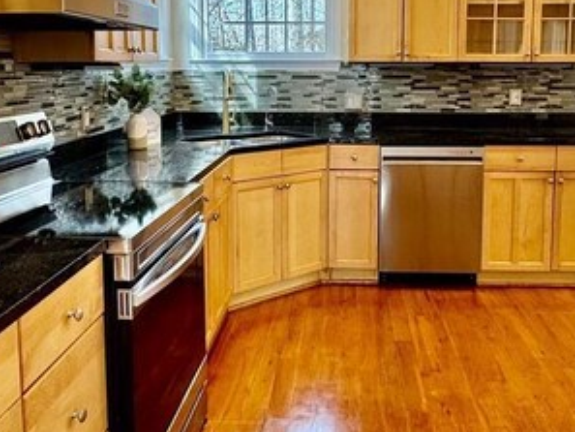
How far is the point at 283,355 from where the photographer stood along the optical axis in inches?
115

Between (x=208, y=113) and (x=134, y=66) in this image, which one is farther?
(x=208, y=113)

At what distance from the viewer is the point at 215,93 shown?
4161 millimetres

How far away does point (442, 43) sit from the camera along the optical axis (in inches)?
144

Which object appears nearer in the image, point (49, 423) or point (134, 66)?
point (49, 423)

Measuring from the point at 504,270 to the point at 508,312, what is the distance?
42cm

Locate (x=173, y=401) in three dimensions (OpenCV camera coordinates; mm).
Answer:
(-349, 561, 1971)

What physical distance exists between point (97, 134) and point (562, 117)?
3015 millimetres

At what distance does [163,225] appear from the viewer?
1819mm

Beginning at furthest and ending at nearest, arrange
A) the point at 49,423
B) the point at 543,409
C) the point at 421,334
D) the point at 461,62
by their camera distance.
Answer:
the point at 461,62, the point at 421,334, the point at 543,409, the point at 49,423

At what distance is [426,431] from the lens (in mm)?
2324

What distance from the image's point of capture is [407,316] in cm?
331

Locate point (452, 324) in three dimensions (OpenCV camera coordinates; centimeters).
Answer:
(88, 55, 321)

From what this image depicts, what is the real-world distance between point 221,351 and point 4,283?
1793mm

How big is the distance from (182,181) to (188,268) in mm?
351

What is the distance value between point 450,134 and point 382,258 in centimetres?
90

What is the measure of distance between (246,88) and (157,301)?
2593 millimetres

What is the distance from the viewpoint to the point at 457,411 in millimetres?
2439

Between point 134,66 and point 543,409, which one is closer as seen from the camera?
point 543,409

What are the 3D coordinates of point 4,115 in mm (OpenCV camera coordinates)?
(-1038, -382, 2212)

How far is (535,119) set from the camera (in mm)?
3974

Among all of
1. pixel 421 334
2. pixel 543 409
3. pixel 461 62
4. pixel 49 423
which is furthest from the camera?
pixel 461 62

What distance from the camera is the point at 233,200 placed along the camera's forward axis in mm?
3166
